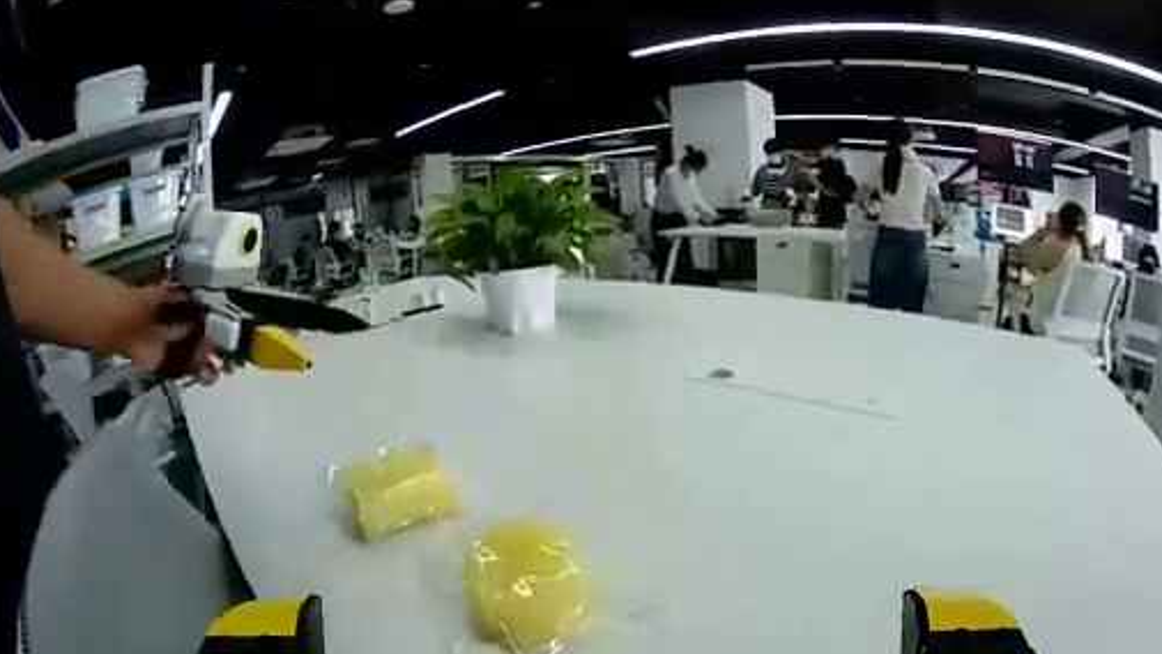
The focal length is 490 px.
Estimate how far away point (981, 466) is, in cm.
39.4
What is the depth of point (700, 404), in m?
0.587
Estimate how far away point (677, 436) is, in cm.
51.3
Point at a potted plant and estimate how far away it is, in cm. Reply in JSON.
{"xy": [509, 240], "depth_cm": 84.1}
